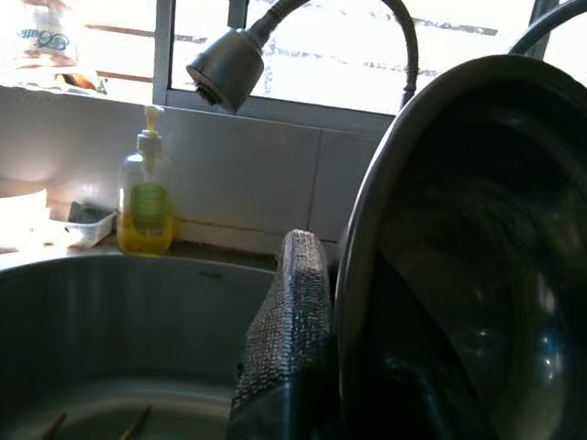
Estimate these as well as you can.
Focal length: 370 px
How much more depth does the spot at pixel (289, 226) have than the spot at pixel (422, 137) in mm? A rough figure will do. 463 mm
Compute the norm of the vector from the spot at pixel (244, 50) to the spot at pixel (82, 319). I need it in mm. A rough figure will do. 380 mm
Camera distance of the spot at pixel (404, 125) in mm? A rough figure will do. 71 mm
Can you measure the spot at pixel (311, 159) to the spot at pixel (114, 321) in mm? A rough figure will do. 336 mm
